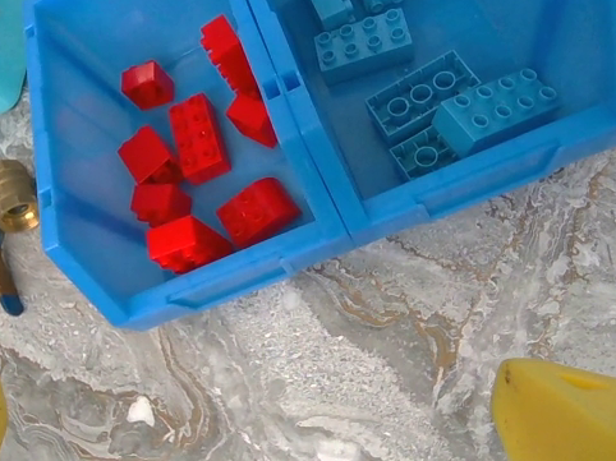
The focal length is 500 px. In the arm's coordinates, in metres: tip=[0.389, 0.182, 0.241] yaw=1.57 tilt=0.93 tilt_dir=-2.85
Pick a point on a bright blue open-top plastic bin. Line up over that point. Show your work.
Bright blue open-top plastic bin: pixel (497, 170)
Where the gripper would land: (394, 413)
Gap right in the picture ≈ 0.075 m
Gap up in the picture ≈ 0.112 m
Picture right, in the arm's axes = (cos(yaw), sin(yaw)) = (cos(1.57), sin(1.57)) = (0.001, 1.000)
Picture up, in the arm's axes = (-sin(yaw), cos(yaw)) = (-1.000, 0.001)
Move = gap right × picture right + gap up × picture up = 0.075 × (0.001, 1.000) + 0.112 × (-1.000, 0.001) = (-0.112, 0.075) m
Goal = tip + move = (0.389, 0.182) + (-0.112, 0.075) = (0.277, 0.257) m
Length of the move = √((-0.112)² + 0.075²) = 0.135 m
Lined up before moving (within 0.02 m)? 0.135 ≥ 0.02, so no
